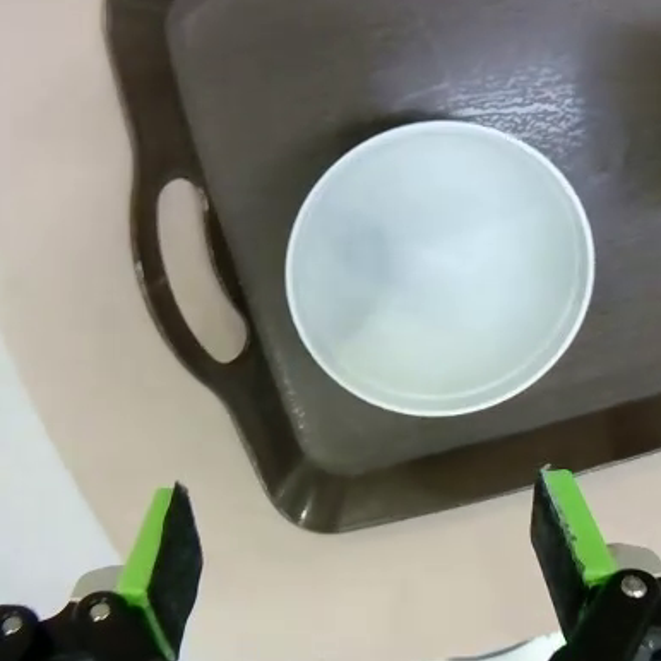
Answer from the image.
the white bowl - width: 11 centimeters
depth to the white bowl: 27 centimeters
